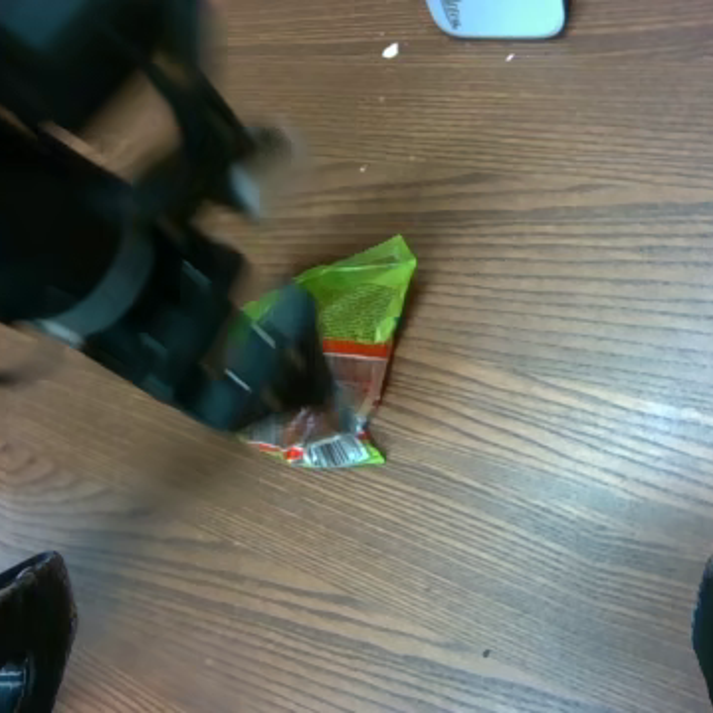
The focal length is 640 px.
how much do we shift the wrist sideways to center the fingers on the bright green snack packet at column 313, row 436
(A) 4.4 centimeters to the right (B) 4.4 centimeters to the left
(B) 4.4 centimeters to the left
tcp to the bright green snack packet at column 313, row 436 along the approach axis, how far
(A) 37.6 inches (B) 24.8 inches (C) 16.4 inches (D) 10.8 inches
(D) 10.8 inches
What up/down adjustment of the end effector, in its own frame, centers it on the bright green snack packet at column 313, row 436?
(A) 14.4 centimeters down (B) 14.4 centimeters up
(A) 14.4 centimeters down
